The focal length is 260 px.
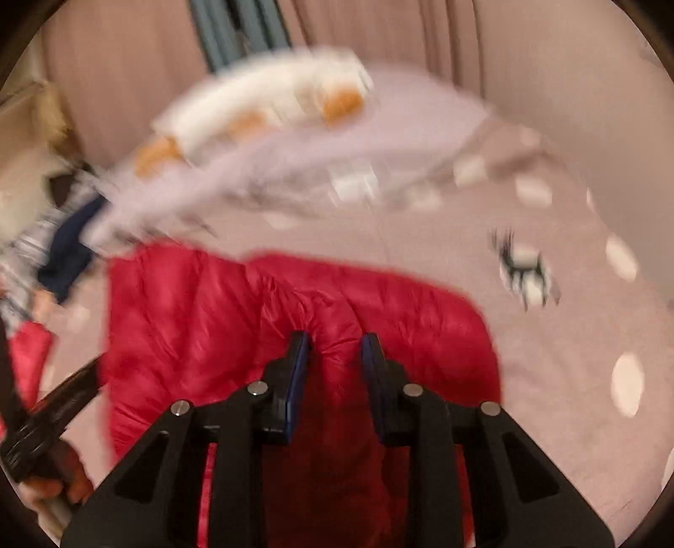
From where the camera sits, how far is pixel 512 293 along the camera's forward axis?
21.3cm

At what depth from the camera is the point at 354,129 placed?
436mm

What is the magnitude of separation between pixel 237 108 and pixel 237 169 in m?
0.209

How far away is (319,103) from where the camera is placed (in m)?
0.476

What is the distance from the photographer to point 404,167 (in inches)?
13.97

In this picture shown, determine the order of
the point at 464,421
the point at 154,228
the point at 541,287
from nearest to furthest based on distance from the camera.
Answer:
the point at 464,421 → the point at 541,287 → the point at 154,228

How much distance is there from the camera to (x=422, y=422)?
0.063 meters

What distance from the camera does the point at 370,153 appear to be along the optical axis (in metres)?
0.364

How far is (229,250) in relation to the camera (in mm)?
336

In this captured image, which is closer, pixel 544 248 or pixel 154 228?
pixel 544 248

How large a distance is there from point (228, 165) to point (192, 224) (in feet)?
0.378

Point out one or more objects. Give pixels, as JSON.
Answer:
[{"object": "polka-dot bedspread", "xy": [568, 358]}, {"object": "jacket", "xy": [189, 304]}]

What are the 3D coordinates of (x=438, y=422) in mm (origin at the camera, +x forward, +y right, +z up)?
(61, 29, -42)

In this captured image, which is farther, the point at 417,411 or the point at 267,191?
the point at 267,191

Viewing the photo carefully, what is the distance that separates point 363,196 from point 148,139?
1304 millimetres

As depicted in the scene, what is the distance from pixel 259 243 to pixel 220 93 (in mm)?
420

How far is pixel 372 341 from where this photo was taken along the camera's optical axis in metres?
0.113

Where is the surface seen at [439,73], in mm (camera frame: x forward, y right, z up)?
(819, 454, 900)
